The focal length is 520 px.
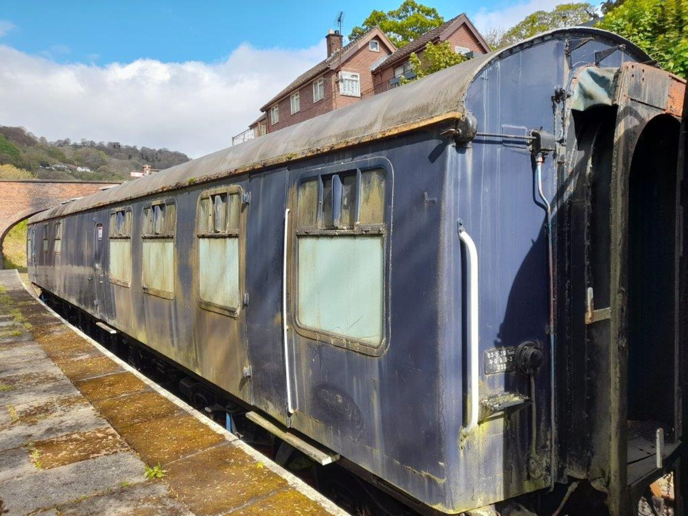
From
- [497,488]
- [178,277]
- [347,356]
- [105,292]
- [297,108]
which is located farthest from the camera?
[297,108]

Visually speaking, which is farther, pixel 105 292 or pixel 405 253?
pixel 105 292

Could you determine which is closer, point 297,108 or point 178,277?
point 178,277

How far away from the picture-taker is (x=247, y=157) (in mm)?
4695

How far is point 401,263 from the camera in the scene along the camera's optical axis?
2814mm

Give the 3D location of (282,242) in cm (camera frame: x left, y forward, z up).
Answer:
(46, 391, 12)

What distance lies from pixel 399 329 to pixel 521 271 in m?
0.71

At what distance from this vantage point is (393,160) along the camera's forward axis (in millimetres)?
2910

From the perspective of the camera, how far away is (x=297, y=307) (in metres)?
3.71

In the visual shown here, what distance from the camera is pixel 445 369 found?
8.44ft

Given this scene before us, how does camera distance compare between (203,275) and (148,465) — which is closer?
(148,465)

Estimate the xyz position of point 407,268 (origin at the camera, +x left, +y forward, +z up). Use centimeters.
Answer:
(-33, 278, -6)

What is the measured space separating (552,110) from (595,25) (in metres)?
9.01

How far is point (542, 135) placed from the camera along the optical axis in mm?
2748

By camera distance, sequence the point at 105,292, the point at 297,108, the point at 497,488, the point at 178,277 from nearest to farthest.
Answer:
the point at 497,488 < the point at 178,277 < the point at 105,292 < the point at 297,108

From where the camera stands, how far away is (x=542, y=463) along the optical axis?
2865 mm

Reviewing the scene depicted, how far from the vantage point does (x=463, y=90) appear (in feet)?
8.44

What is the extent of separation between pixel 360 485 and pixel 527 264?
76.1 inches

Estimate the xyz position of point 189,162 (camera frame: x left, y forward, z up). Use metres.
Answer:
(1.88, 6.37, 1.16)

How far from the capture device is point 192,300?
562 cm

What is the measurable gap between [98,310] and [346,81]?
2348 cm

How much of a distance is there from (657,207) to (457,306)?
173 centimetres

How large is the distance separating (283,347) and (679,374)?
257cm
